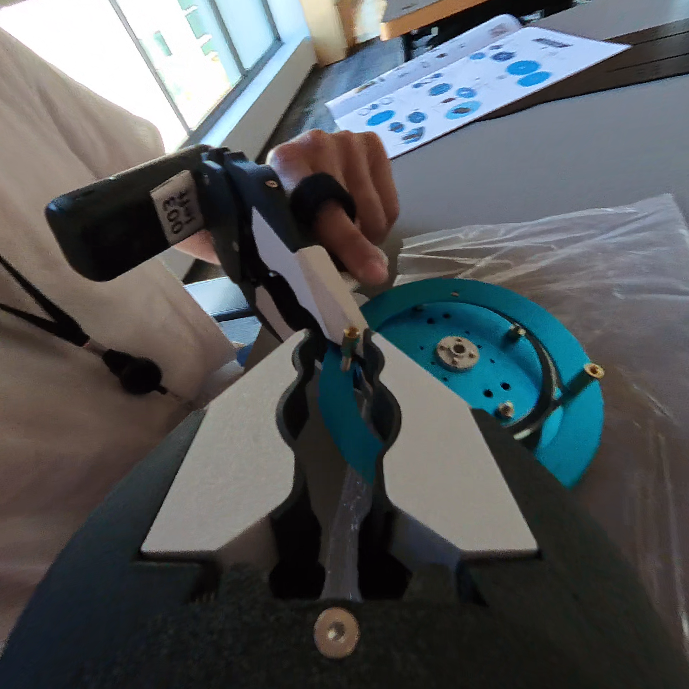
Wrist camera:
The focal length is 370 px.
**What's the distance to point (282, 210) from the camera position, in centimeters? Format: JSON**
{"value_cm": 18.5}

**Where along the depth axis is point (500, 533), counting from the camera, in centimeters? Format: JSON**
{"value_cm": 6.3}

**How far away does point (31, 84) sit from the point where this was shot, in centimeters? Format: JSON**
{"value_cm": 30.9}

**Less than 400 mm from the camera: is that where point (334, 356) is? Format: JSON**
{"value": true}

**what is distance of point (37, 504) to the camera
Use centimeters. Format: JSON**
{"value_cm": 23.9}

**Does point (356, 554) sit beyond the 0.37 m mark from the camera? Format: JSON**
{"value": false}

